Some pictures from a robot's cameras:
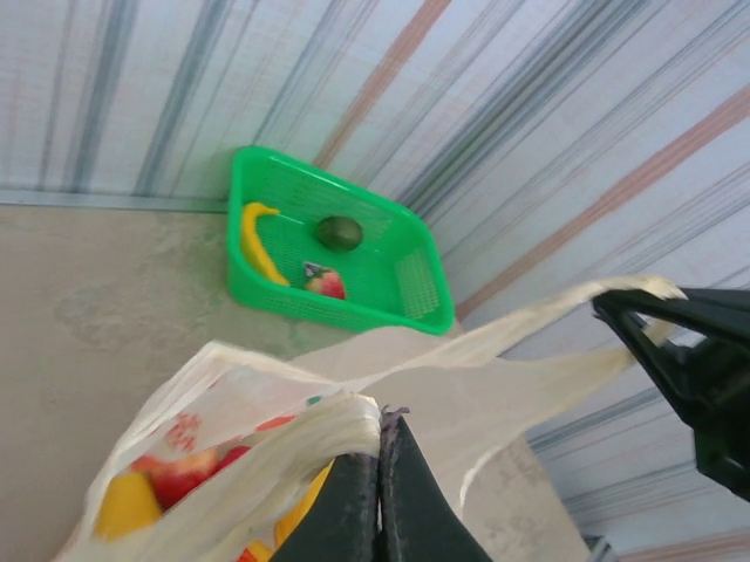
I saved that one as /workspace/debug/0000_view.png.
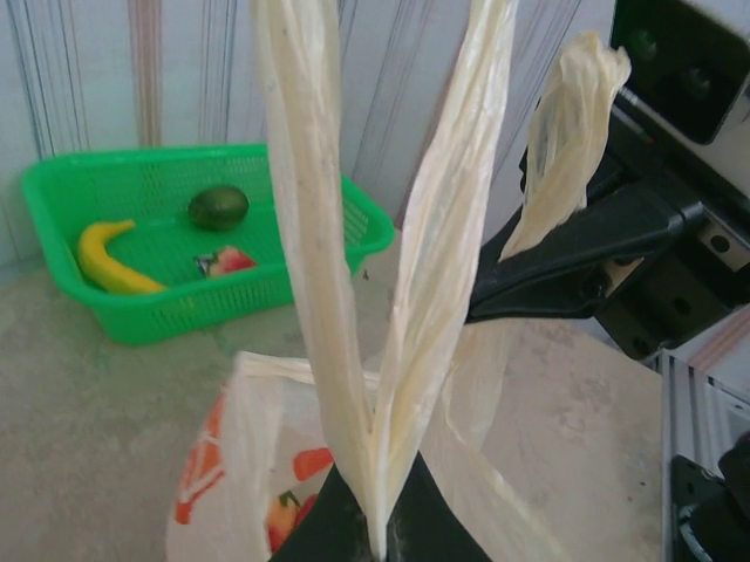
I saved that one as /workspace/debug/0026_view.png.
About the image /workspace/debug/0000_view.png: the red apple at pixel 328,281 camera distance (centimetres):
66.8
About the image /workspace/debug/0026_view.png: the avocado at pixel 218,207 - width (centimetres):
7.8
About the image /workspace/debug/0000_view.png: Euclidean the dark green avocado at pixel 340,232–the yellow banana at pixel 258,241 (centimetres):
15.0
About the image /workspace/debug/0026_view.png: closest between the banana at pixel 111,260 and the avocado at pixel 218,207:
banana
